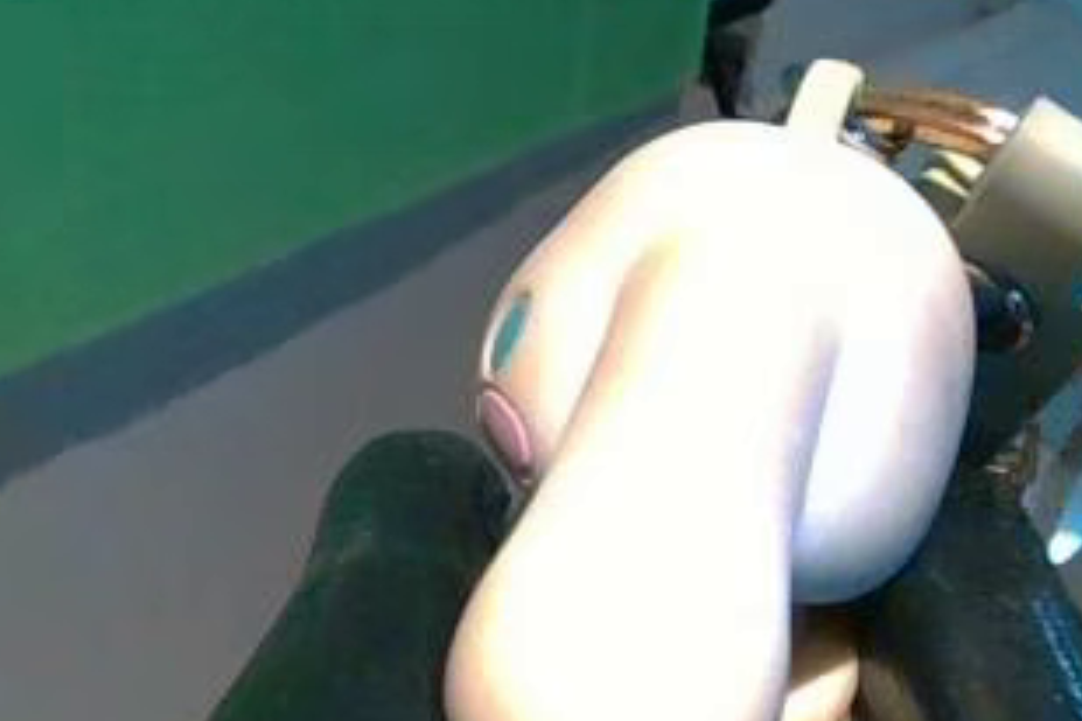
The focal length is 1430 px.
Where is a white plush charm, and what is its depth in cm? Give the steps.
Location: (726, 358)
Edges: (482, 366), (931, 515)
Span in the image = √((931 - 482)² + (515 - 366)²) = 473 px
True span ≈ 2.7 cm
Depth = focal length · true span / span in the image = 1430 · 2.7 / 473 = 8.2 cm
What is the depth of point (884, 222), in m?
0.08
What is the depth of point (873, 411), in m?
0.08
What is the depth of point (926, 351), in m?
0.08
